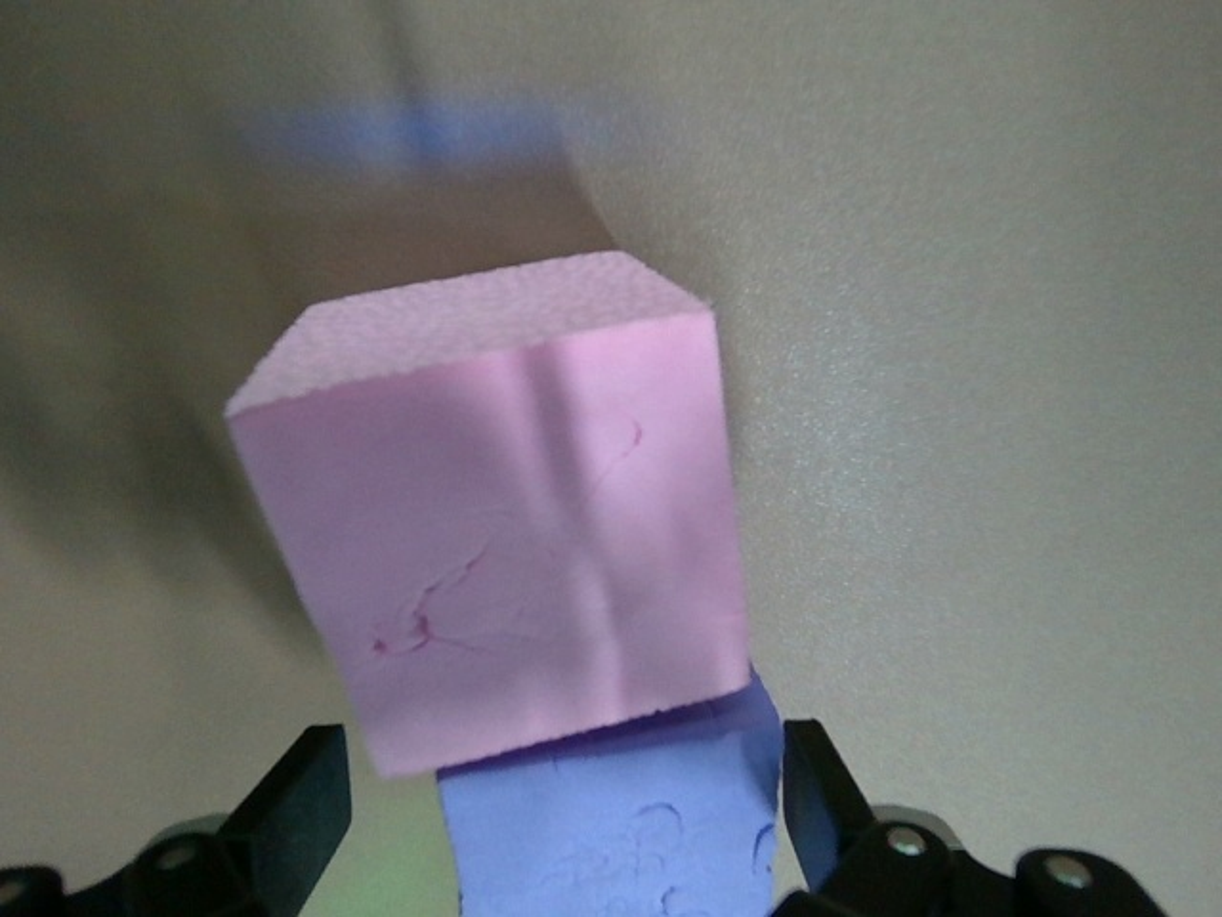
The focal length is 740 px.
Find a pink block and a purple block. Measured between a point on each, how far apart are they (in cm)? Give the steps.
Pink block: at (501, 535), depth ≈ 10.0 cm
Purple block: at (621, 833), depth ≈ 13.0 cm
Offset in the image plane ≈ 5.8 cm
Depth offset = 13.0 − 10.0 = 3.0 cm
Total distance = √(offset in the image plane² + depth offset²) = √(5.8² + 3.0²) = 6.5 cm
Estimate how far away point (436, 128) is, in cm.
13.7
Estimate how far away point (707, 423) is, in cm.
10.0
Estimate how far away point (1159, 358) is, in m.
0.164
